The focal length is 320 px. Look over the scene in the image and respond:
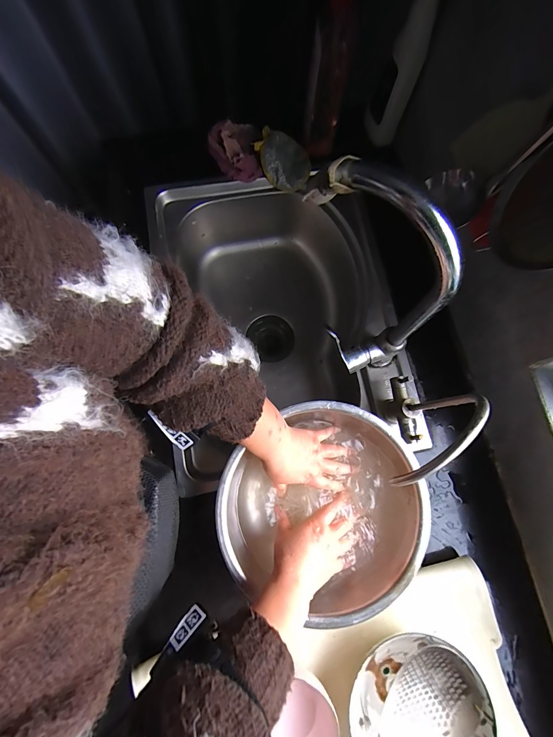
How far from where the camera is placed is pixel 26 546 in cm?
16.3

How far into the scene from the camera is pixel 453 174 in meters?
0.406

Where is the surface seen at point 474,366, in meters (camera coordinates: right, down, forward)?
(0.338, -0.003, 0.541)

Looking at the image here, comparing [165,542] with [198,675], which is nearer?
[198,675]

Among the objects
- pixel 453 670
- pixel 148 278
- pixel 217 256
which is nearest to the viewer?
pixel 148 278

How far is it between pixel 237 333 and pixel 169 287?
4.00 inches

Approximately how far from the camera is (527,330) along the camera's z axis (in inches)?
16.79

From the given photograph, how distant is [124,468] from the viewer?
0.266 m

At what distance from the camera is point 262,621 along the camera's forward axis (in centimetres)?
32.0

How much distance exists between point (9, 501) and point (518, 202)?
53.2 cm

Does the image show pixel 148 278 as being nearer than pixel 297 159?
Yes

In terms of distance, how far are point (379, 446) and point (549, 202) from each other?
0.353 metres

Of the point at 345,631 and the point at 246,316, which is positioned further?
the point at 246,316

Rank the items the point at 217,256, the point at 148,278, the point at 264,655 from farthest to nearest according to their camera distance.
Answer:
1. the point at 217,256
2. the point at 264,655
3. the point at 148,278

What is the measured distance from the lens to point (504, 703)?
0.446 meters

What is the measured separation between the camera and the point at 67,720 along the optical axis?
0.552 ft

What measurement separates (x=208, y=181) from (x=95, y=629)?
2.271 feet

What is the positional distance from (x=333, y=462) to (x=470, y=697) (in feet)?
1.121

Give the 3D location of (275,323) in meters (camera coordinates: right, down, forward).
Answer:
(-0.001, -0.109, 0.757)

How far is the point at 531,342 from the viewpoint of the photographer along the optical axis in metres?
0.425

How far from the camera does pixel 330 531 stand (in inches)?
17.47

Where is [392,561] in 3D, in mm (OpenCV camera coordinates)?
(160, 267, 437)

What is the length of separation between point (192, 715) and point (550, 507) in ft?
1.657
